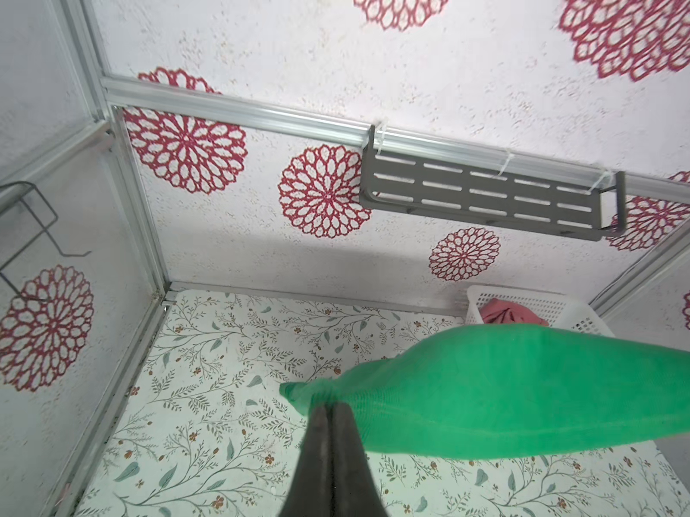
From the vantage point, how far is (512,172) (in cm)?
54.9

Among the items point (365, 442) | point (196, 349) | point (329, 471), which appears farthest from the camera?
point (196, 349)

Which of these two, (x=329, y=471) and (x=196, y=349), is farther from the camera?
(x=196, y=349)

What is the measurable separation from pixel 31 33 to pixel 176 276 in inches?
19.57

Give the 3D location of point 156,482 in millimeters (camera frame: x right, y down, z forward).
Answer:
(-296, 330, 446)

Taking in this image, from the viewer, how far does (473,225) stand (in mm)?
673

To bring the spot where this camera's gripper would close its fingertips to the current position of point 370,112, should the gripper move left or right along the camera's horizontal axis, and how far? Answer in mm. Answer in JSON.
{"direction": "right", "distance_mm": 45}

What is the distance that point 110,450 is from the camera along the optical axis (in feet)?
1.508

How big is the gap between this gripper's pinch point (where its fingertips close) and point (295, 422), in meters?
0.522

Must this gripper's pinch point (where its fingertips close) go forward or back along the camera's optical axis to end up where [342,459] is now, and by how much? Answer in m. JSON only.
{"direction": "back", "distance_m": 0.025}

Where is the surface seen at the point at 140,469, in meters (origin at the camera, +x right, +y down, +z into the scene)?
(-0.327, 0.317, 0.452)

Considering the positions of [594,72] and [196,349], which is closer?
[594,72]

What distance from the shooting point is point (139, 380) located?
1.768 feet

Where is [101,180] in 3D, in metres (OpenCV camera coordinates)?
(-0.423, -0.127, 0.487)

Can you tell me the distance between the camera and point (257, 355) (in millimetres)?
621

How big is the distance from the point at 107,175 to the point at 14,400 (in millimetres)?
341

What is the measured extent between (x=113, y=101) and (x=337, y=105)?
0.353 metres

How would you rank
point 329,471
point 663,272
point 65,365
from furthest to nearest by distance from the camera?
point 663,272 > point 65,365 > point 329,471

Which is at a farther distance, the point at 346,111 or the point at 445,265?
the point at 445,265

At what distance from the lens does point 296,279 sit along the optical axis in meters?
0.751

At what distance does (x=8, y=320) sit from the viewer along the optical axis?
0.344 metres

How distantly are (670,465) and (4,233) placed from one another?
1216mm

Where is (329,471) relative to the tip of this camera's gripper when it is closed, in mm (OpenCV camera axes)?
(1, -4, -26)

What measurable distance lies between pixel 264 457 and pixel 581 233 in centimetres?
68.0

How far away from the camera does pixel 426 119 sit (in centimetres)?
50.6

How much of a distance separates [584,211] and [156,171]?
82.2 centimetres

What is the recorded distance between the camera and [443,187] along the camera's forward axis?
52.5 cm
